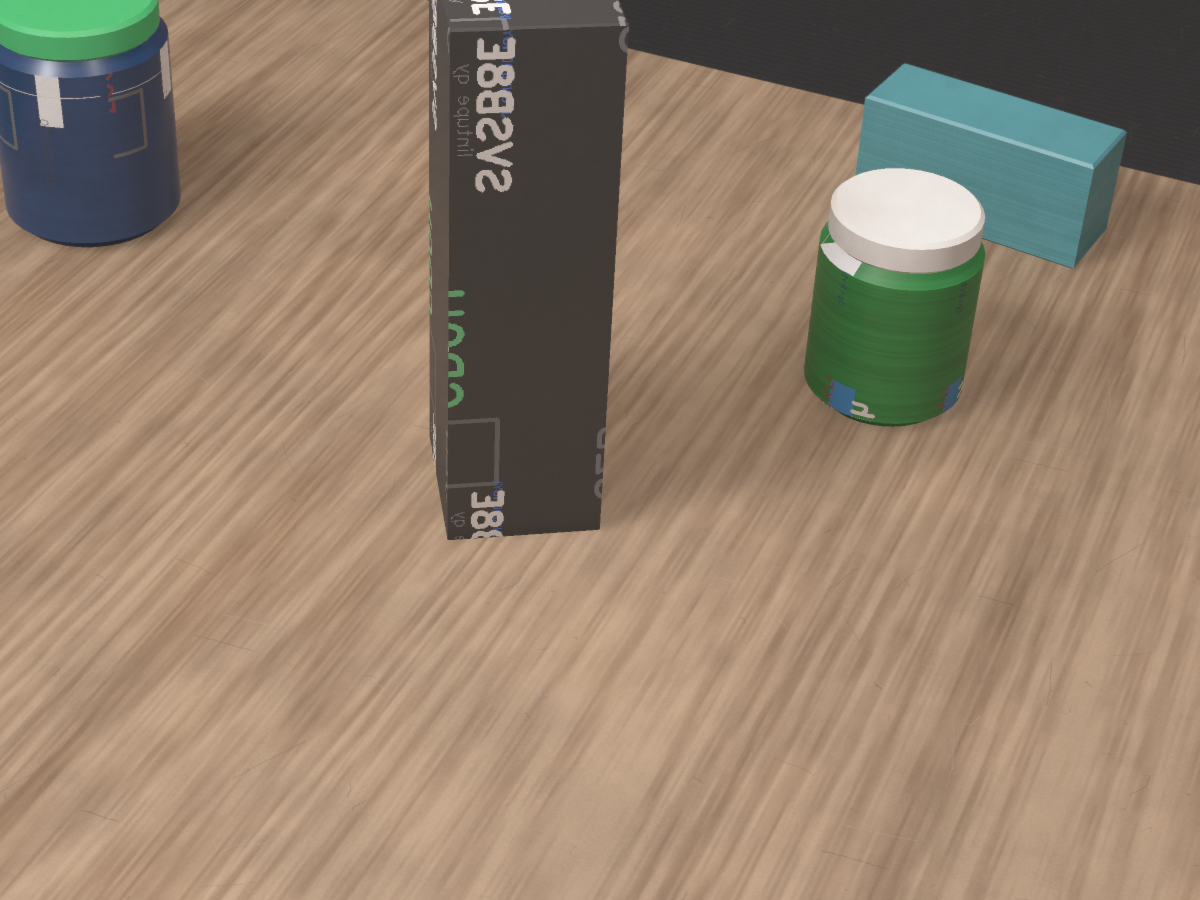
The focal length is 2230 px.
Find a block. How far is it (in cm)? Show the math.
Pixel: (999, 158)
Opposite edges: (861, 127), (1111, 203)
Apparent size = √((1111 − 861)² + (203 − 127)²) = 261 px
True size ≈ 12.6 cm
Depth = focal length × true size / apparent size = 2230 × 12.6 / 261 = 107.7 cm
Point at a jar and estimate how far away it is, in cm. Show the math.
Pixel: (895, 297)
Opposite edges: (873, 424), (915, 170)
Apparent size = √((915 − 873)² + (424 − 170)²) = 257 px
True size ≈ 11.0 cm
Depth = focal length × true size / apparent size = 2230 × 11.0 / 257 = 95.4 cm
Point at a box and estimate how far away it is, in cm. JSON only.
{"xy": [522, 258], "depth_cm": 81.8}
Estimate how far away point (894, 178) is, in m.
0.953
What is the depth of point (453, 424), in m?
0.859
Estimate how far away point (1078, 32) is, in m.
2.744
